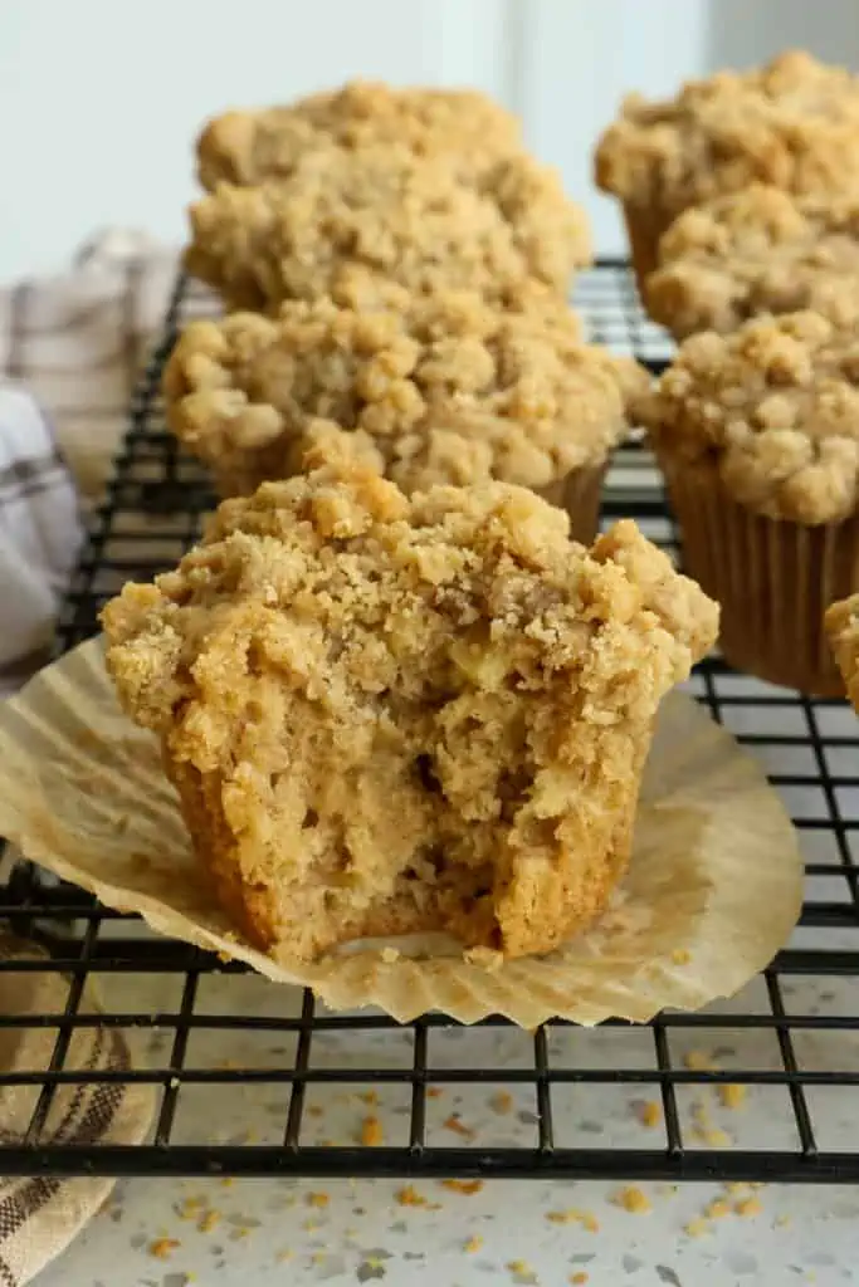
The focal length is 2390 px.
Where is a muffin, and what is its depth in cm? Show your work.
Location: (408, 705)
Endpoints: (118, 690), (654, 715)
Apparent size = √((654 − 118)² + (715 − 690)²) = 537 px
Physical size ≈ 7.1 cm
Distance from the camera = focal length × physical size ÷ apparent size = 2390 × 7.1 ÷ 537 = 31.6 cm
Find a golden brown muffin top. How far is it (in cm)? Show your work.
Location: (396, 624)
Endpoints: (108, 634), (716, 612)
Apparent size = √((716 − 108)² + (634 − 612)²) = 608 px
Physical size ≈ 8.0 cm
Distance from the camera = focal length × physical size ÷ apparent size = 2390 × 8.0 ÷ 608 = 31.4 cm
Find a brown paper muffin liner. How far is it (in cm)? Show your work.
Location: (579, 499)
Endpoints: (577, 470), (582, 543)
Apparent size = √((582 − 577)² + (543 − 470)²) = 73 px
Physical size ≈ 1.2 cm
Distance from the camera = focal length × physical size ÷ apparent size = 2390 × 1.2 ÷ 73 = 39.3 cm
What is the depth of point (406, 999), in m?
0.310
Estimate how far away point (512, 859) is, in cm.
32.1
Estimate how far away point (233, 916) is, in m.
0.325
